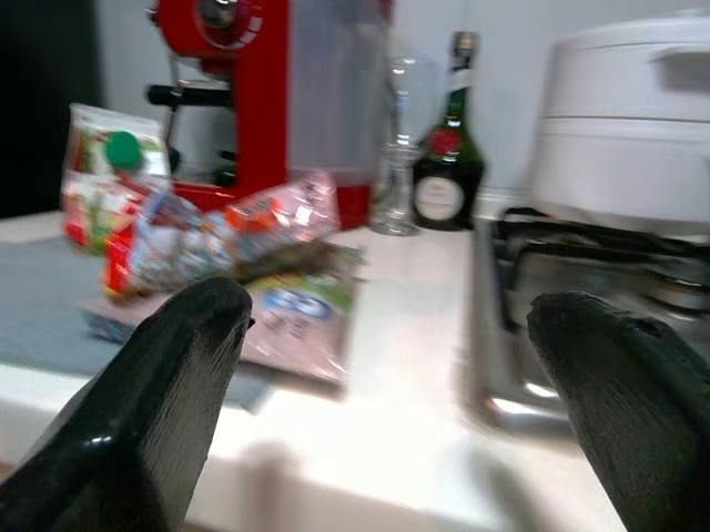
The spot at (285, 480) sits 15.5 centimeters from the camera.
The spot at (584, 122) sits 40.5 centimeters from the camera.
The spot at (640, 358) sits 6.9 centimeters from the camera.
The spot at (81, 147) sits 35.1 centimeters from the camera.
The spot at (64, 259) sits 34.0 centimeters from the camera.
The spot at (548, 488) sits 15.4 centimeters from the camera.
